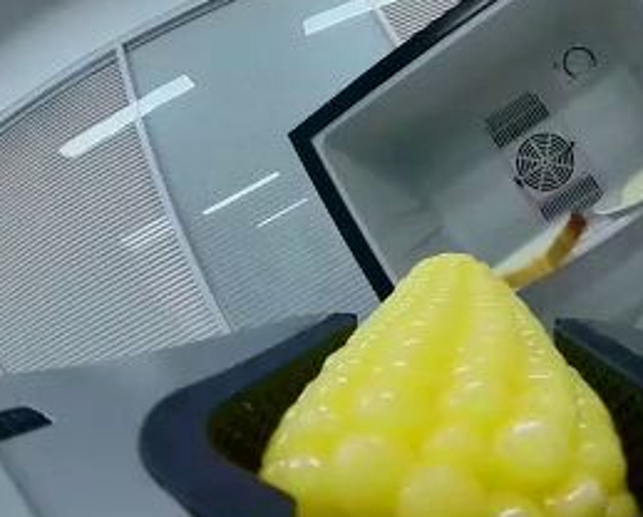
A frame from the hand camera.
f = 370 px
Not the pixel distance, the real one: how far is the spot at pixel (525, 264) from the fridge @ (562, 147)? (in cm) 21.6 centimeters.
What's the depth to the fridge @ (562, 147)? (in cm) 41.1 centimeters.
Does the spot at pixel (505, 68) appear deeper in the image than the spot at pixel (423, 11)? No.
